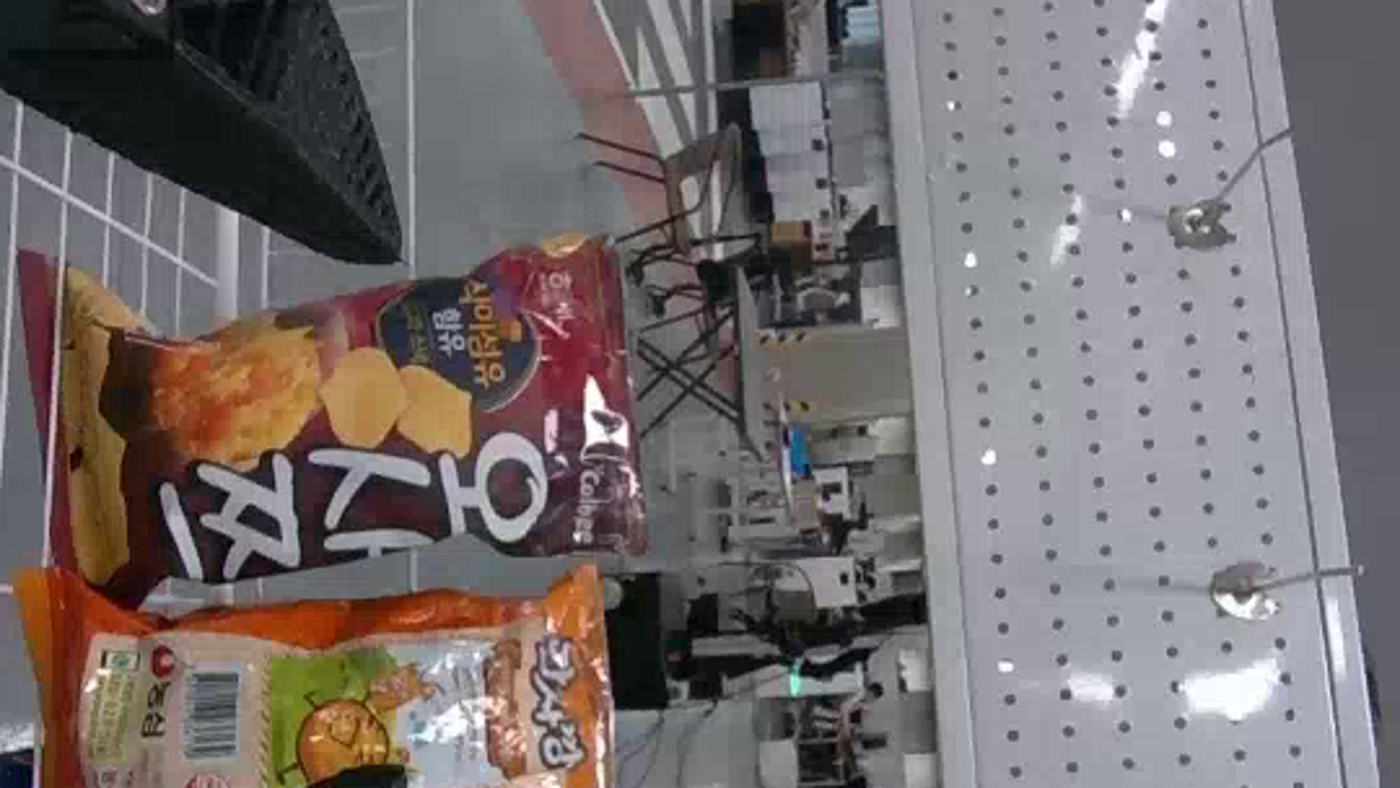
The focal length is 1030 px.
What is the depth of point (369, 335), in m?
0.425
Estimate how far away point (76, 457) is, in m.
0.405
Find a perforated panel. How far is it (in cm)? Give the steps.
Pixel: (1108, 543)
Endpoints: (929, 553), (1341, 502)
Size in the image = sqrt((1341 - 929)^2 + (553 - 502)^2) = 415 px
Actual size ≈ 19.1 cm
Depth = focal length * actual size / size in the image = 1030 * 19.1 / 415 = 47.4 cm
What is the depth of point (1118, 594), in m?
0.468
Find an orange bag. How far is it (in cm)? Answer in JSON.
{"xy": [460, 737], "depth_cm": 42.3}
